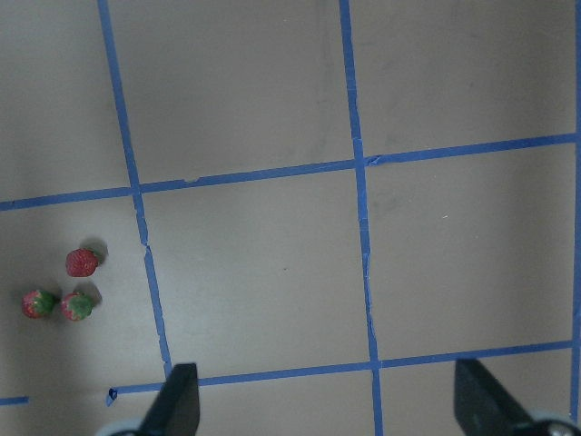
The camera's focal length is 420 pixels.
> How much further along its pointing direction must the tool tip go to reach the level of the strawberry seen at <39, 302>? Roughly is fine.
0.29 m in the pointing direction.
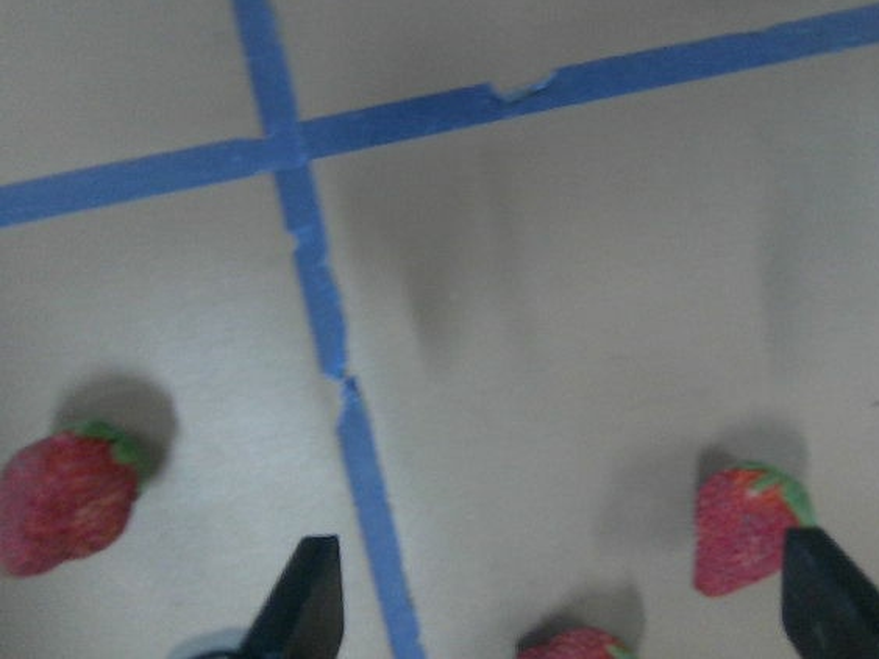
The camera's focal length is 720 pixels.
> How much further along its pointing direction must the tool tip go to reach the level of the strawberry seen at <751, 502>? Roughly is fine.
0.03 m in the pointing direction.
